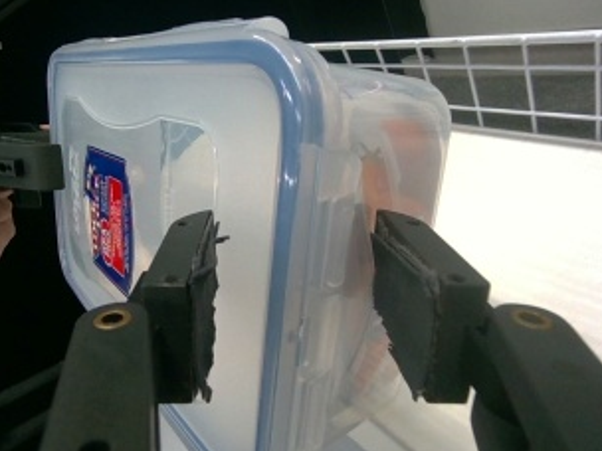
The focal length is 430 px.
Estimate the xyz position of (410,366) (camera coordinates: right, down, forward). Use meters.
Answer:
(0.020, 0.026, 0.081)

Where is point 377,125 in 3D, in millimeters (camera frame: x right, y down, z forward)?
(16, -22, 95)

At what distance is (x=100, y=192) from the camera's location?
7.91 inches

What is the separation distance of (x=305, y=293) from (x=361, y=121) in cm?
3.7

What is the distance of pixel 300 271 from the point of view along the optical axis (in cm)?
8.4

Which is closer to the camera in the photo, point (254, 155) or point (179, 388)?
point (179, 388)

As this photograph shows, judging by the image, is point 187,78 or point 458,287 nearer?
point 458,287

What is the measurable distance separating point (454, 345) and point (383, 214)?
1.24 inches

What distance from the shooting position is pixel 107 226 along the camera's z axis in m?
0.199

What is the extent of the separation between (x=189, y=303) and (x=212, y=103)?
2.14 inches

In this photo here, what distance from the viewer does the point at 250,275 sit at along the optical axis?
9.6 centimetres

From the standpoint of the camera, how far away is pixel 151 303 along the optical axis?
0.066 meters

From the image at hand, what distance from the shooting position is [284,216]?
0.081 metres

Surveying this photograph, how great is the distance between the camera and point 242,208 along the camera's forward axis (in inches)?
3.80

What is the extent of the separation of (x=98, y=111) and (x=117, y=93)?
26mm

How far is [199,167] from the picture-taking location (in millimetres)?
117

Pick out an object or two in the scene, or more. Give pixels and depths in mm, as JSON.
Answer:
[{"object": "container", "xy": [256, 182], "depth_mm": 92}]

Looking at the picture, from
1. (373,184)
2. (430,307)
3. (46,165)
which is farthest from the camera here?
(46,165)
